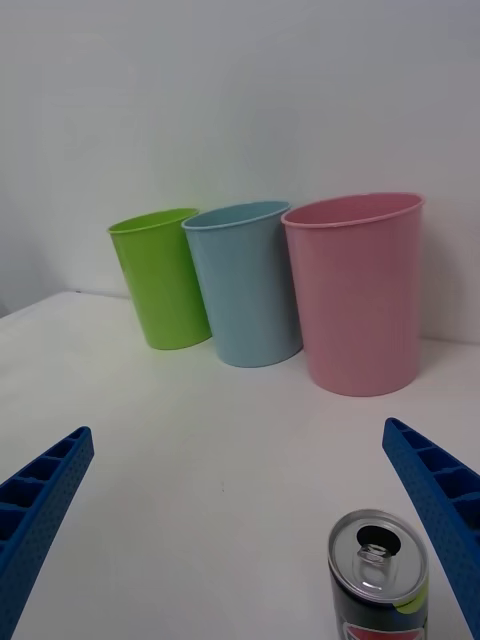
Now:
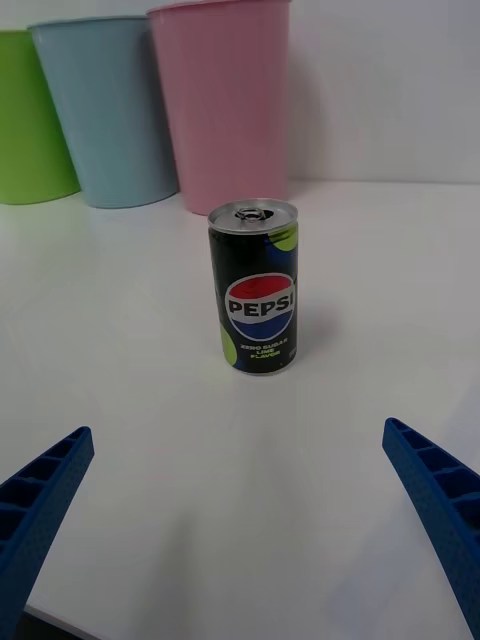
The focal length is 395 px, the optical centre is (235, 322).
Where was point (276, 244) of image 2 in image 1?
[402, 609]
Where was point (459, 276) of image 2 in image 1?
out of view
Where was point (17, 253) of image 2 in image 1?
[153, 421]
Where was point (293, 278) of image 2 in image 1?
[422, 624]
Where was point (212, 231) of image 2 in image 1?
[331, 569]
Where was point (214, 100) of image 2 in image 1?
[342, 299]
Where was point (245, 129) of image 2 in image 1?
[373, 322]
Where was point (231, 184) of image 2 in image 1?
[356, 369]
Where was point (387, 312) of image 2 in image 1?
out of view
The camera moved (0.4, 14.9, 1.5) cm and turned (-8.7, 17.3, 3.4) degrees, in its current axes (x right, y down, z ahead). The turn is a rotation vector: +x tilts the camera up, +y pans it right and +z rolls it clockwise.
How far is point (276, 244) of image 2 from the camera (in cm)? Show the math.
In image 1: (402, 609)
Lens distortion: too large to triangulate
Depth ≈ 21.3 cm
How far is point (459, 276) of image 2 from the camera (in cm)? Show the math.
In image 1: out of view, so can't triangulate
Depth ≈ 35.1 cm
